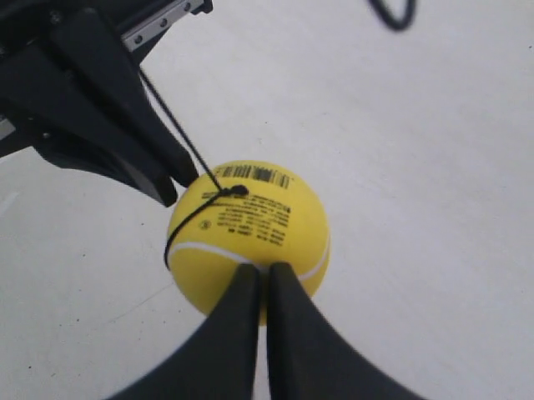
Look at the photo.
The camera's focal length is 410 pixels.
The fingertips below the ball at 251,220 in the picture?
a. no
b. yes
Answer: b
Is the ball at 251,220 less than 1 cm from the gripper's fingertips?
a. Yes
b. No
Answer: b
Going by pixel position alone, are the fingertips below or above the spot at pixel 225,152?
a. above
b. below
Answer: b
